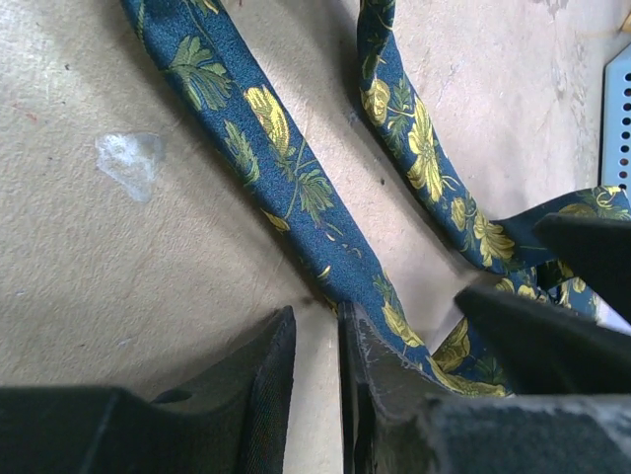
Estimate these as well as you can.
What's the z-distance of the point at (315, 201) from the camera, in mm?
~140 millimeters
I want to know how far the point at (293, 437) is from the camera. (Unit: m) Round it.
~0.16 meters
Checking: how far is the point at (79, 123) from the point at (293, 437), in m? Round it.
~0.13 meters
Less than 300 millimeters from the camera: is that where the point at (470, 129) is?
Yes
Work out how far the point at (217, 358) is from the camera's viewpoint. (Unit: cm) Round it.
~13 centimeters
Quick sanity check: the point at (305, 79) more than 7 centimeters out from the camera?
Yes
